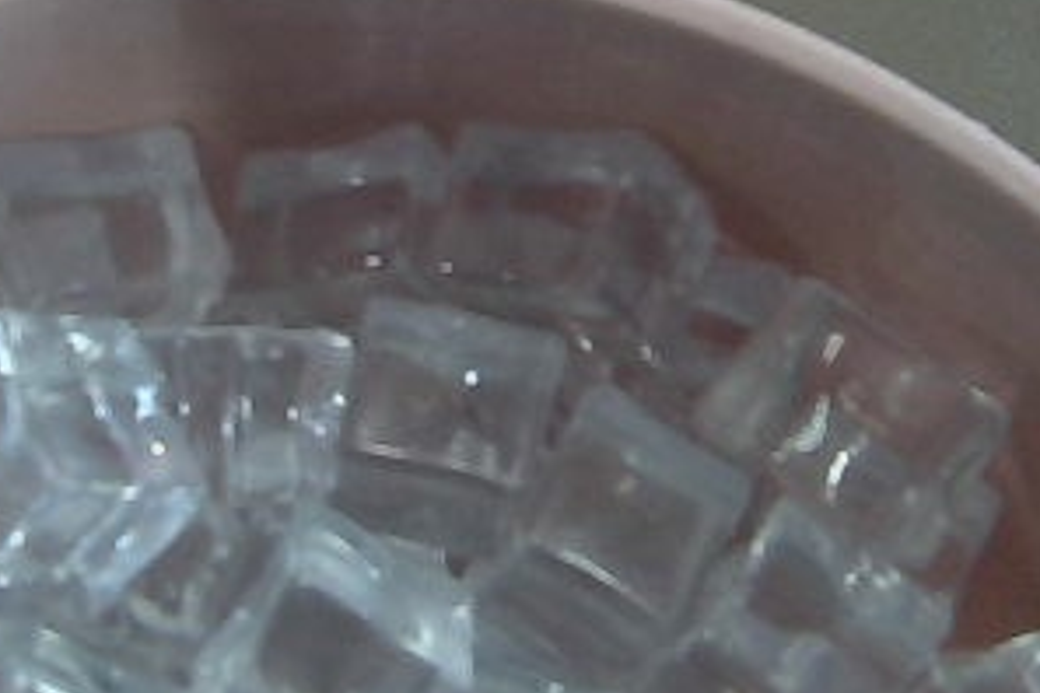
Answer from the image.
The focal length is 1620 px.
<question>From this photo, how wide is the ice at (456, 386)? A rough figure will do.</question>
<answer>About 0.02 m.</answer>
